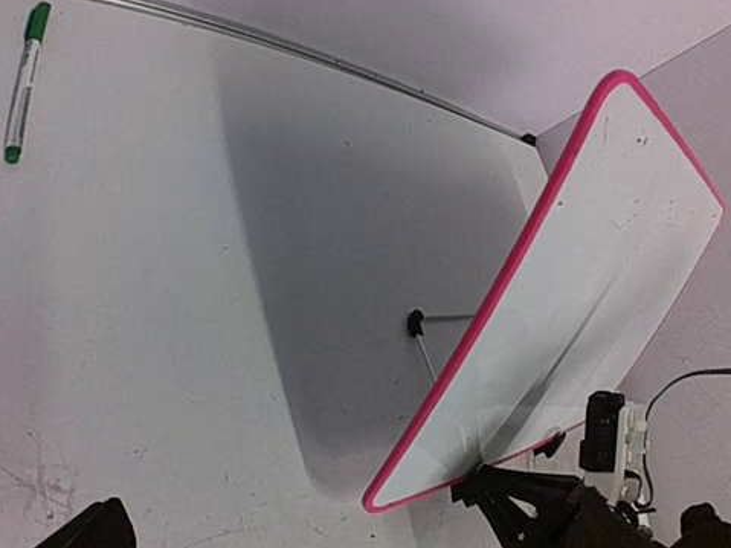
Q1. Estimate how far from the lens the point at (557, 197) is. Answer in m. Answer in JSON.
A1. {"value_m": 0.236}

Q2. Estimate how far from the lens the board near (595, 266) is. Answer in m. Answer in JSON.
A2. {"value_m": 0.320}

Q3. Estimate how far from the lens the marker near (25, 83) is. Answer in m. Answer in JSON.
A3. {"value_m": 0.275}

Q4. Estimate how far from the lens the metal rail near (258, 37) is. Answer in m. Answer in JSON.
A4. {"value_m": 0.477}

